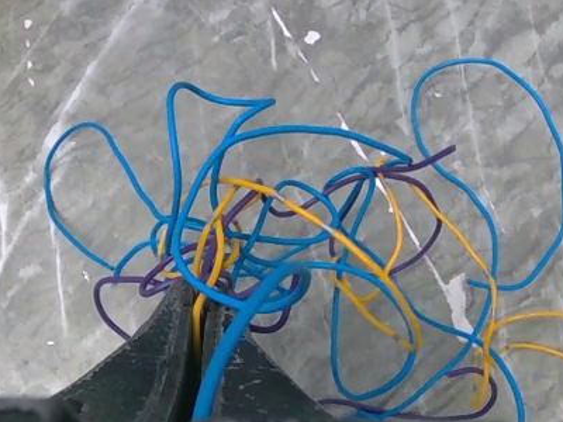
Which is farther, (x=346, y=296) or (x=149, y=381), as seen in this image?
(x=346, y=296)

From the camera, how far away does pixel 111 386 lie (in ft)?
0.272

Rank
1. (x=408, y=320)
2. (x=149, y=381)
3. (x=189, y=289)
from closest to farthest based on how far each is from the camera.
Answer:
(x=149, y=381)
(x=189, y=289)
(x=408, y=320)

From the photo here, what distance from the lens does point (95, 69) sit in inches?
10.38

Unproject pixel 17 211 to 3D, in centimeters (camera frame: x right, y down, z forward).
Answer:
(-11.0, 0.0, 24.4)

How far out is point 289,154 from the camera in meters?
0.259

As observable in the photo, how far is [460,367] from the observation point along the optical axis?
9.46 inches

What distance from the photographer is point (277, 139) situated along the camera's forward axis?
260 mm

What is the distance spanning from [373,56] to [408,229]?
7.9cm

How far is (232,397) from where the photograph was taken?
8.1cm

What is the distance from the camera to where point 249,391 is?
0.269 feet

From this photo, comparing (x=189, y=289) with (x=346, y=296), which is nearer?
(x=189, y=289)

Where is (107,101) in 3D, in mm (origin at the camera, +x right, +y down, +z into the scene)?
(-76, -47, 260)

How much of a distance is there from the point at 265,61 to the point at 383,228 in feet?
0.294

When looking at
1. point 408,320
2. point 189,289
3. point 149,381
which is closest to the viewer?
point 149,381

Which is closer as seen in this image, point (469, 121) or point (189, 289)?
point (189, 289)

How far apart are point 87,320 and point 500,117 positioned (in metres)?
0.193

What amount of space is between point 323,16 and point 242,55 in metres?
0.041

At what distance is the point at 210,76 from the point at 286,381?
199mm

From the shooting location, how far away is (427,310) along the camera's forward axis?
0.245 metres

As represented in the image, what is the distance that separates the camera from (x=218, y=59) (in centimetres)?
26.9

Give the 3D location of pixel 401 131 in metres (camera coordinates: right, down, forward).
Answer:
(0.051, -0.034, 0.265)

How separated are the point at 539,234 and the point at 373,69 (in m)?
0.098
